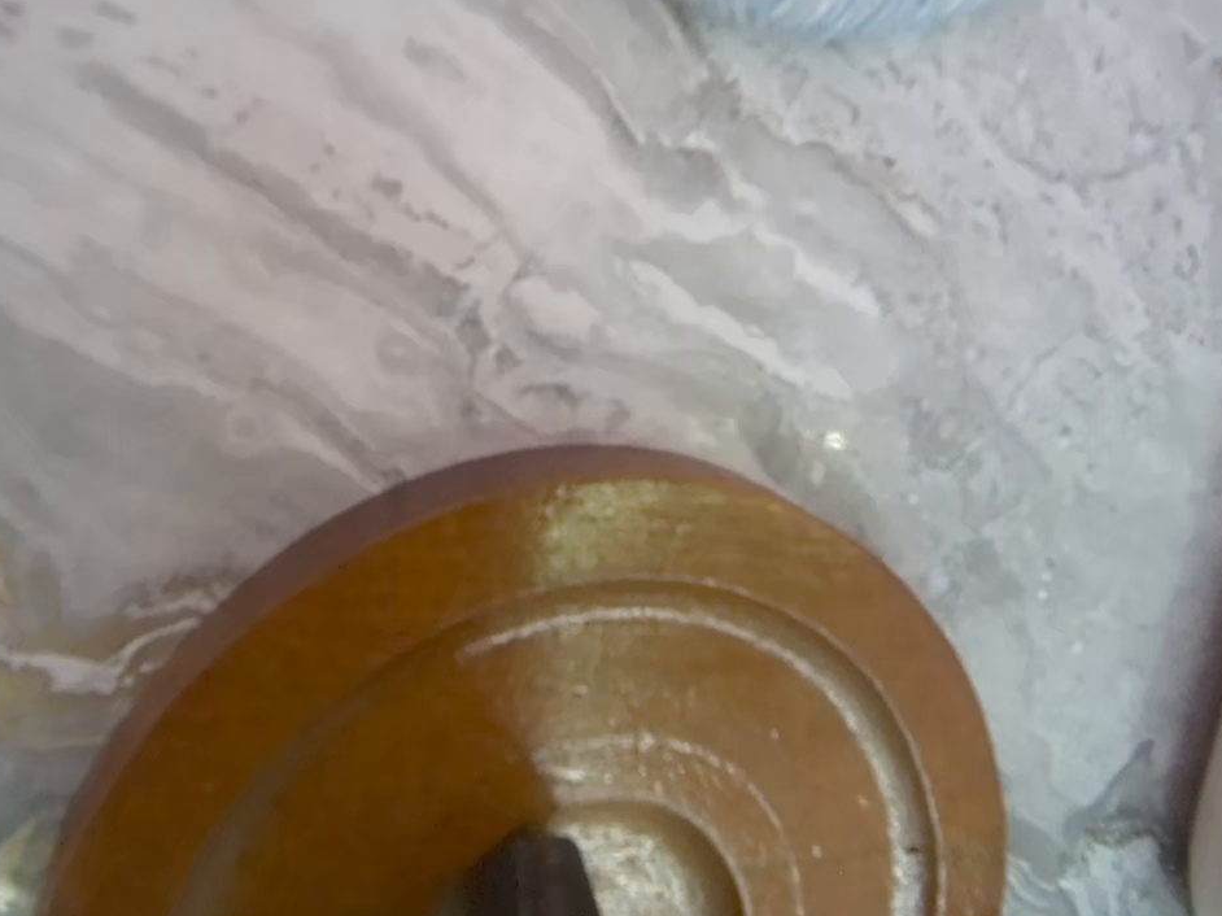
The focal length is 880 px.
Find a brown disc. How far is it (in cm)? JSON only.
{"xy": [576, 638], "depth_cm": 8.7}
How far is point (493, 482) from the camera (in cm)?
8.6
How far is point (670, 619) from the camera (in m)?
0.090
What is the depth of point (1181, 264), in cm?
11.6
